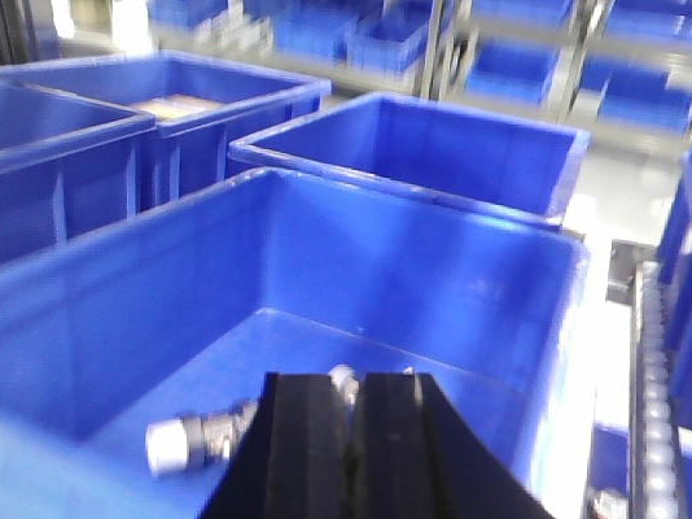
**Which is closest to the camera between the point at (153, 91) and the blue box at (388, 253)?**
The blue box at (388, 253) is the nearer one.

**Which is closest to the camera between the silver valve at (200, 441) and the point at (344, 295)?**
The silver valve at (200, 441) is the nearer one.

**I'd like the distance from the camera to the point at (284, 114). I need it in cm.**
Its depth is about 89.5 centimetres.

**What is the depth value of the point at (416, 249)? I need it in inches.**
It's about 24.4 inches away.

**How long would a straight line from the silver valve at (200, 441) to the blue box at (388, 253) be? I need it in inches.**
approx 10.8 inches

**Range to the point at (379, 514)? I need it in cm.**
About 8.4 centimetres.

